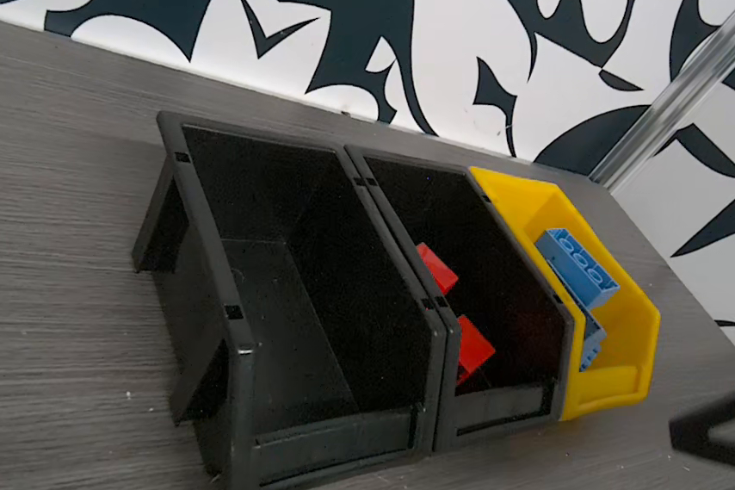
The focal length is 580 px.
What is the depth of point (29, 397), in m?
0.255
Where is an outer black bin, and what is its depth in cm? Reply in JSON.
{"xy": [299, 309], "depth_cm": 37.1}
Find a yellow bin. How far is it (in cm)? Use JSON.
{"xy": [534, 205], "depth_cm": 50.1}
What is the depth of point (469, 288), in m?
0.415
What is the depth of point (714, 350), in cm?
68.2
